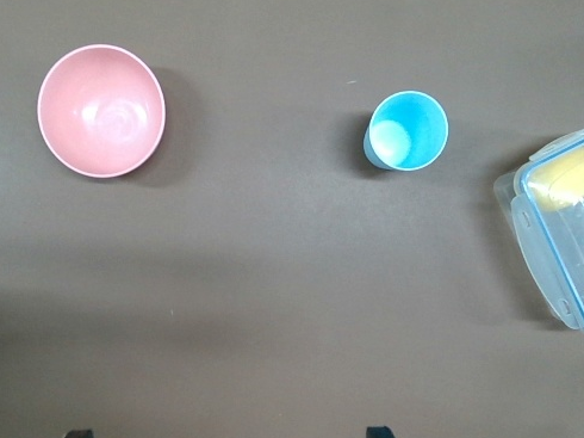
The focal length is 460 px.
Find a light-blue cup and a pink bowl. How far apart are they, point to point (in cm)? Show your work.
Light-blue cup: pixel (407, 133), depth ≈ 51.6 cm
Pink bowl: pixel (101, 99), depth ≈ 51.1 cm
Difference in the image plane ≈ 34.3 cm
Depth difference = 51.6 - 51.1 = 0.5 cm
Straight-line distance = sqrt(difference in the image plane^2 + depth difference^2) = sqrt(34.3^2 + 0.5^2) = 34.3 cm
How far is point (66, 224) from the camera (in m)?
0.542
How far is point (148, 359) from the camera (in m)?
0.556
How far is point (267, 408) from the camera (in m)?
0.559
